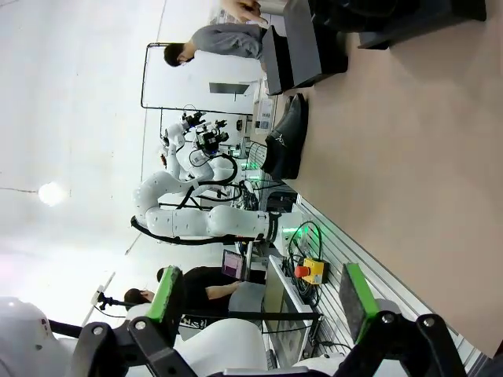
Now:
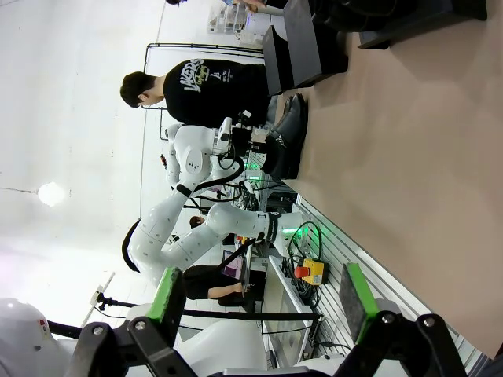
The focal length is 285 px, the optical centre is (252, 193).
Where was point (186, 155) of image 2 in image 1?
[187, 155]
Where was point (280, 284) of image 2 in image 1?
[280, 284]
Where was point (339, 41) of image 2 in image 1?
[339, 41]
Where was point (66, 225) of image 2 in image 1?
[66, 225]
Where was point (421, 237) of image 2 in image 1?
[421, 237]
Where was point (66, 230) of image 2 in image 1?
[66, 230]
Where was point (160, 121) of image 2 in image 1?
[160, 120]
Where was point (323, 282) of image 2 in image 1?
[323, 281]
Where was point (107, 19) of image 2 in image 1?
[107, 19]
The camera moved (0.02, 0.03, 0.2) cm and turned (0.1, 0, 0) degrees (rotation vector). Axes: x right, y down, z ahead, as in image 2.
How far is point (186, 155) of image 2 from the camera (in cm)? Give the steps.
Match in image 1: (187, 155)
Lens distortion: small
Corrected for the turn = (187, 155) rotated by (-0.1, 0, 0) degrees = (187, 156)
Disparity in x = 187 − 186 = 1 px, too small to triangulate
Depth by eye ≈ 86.8 cm
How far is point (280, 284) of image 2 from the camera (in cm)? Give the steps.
Match in image 1: (280, 284)
Lens distortion: small
Corrected for the turn = (280, 284) rotated by (-0.1, 0, 0) degrees = (280, 285)
Disparity in y = 285 − 284 = 1 px, too small to triangulate
Depth by eye ≈ 122.7 cm
